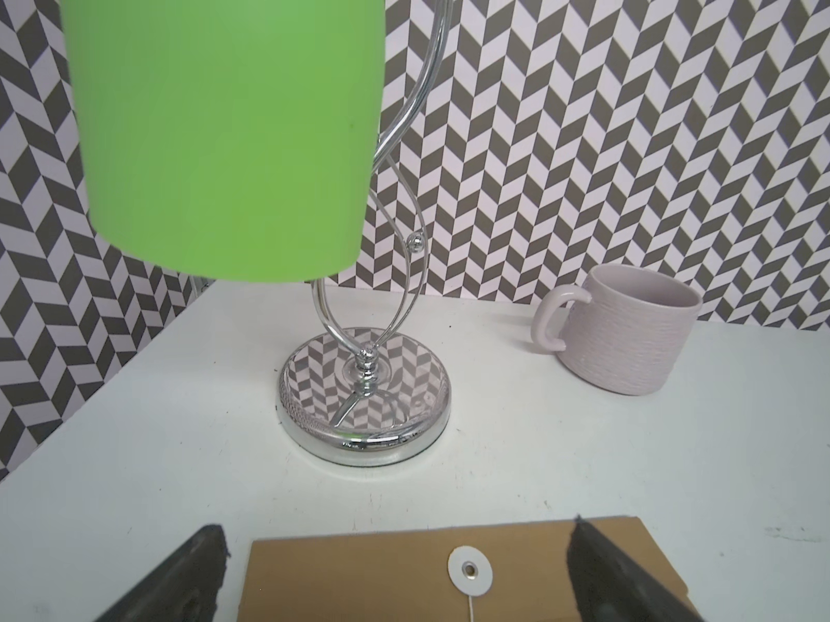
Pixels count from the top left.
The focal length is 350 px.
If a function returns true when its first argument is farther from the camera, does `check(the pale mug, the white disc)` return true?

Yes

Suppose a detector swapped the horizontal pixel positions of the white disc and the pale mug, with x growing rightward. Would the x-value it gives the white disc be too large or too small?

Too large

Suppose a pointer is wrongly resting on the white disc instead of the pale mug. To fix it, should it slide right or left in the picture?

Right

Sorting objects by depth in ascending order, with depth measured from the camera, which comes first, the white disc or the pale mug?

The white disc

